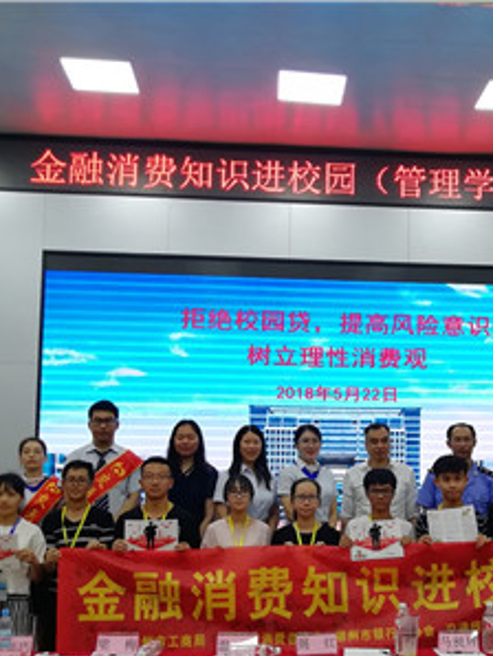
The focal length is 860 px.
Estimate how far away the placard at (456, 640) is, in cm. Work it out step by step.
Opposite edges: (437, 642), (479, 642)
Physical size ≈ 19.7 cm
Size in the image = 479 − 437 = 42 px
Distance from the camera = focal length × physical size / size in the image = 860 × 19.7 / 42 = 403.4 cm
